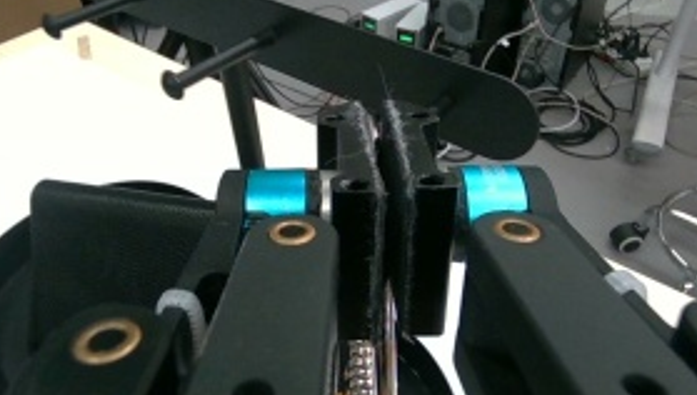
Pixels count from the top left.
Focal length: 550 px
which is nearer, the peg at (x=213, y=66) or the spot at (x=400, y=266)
The spot at (x=400, y=266).
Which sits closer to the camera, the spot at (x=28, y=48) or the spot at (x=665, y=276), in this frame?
The spot at (x=28, y=48).
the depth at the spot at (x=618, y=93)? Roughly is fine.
1642 mm.
